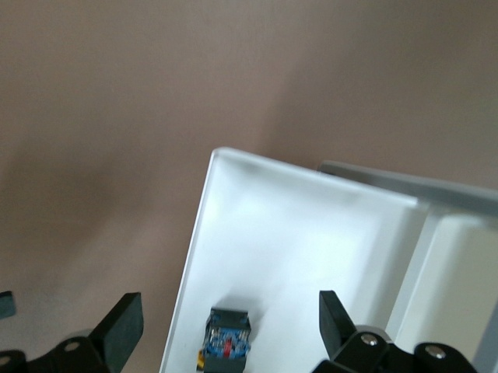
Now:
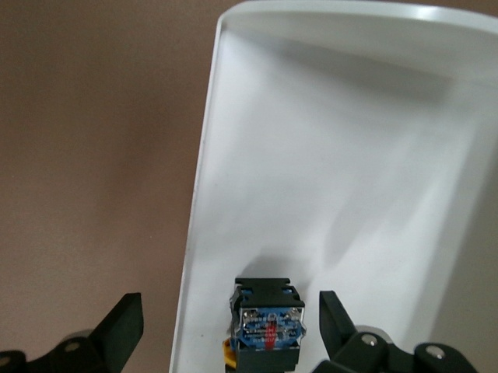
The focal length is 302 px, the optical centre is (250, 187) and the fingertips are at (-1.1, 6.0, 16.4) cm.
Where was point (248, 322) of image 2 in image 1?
[213, 336]
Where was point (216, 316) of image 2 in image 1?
[196, 333]
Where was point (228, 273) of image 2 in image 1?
[207, 304]
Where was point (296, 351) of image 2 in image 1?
[243, 360]
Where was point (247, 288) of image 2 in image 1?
[217, 314]
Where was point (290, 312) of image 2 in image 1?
[242, 333]
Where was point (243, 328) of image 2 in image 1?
[210, 340]
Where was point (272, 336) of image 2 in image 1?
[228, 348]
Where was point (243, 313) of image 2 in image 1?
[211, 330]
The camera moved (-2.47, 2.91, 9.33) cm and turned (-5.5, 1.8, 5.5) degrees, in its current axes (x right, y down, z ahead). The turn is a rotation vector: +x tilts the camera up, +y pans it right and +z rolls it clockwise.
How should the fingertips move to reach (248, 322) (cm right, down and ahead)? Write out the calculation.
Same point in image 1: (213, 336)
Lens distortion: small
Corrected for the turn = (213, 336) rotated by (5.5, -1.8, -5.5) degrees = (218, 305)
Disparity in x = 218 − 248 = -30 px
Pixels from centre = 218 − 250 = -32 px
Depth = (focal length × move right − pixels from centre × move ahead) / disparity = (302 × (-2.47) − (-32) × 9.33) / (-30) = (-745.94 − (-298.56)) / (-30) = -447.38 / (-30) = 14.9 cm
Right of the camera = (x − centre x) × depth / focal length = (248 − 250) × 14.9 / 302 = -0.1 cm
Down from the camera = (y − centre y) × depth / focal length = (322 − 187) × 14.9 / 302 = 6.7 cm
Offset = (right, down, depth) − fingertips = (-0.1, 6.7, 14.9) − (-1.1, 6.0, 16.4) = (1.0, 0.7, -1.5) cm
If I closed now, would that point be between the fingertips? yes
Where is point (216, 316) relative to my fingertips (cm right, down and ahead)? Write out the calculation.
Same point in image 1: (196, 333)
Lens distortion: small, but there's too little parallax to triangulate reliably
Depth by eye ≈ 17.6 cm
Right of the camera = (x − centre x) × depth / focal length = (216 − 250) × 17.6 / 302 = -2.0 cm
Down from the camera = (y − centre y) × depth / focal length = (316 − 187) × 17.6 / 302 = 7.5 cm
Offset = (right, down, depth) − fingertips = (-2.0, 7.5, 17.6) − (-1.1, 6.0, 16.4) = (-0.9, 1.5, 1.2) cm
If I closed now, would that point be between the fingertips? maybe
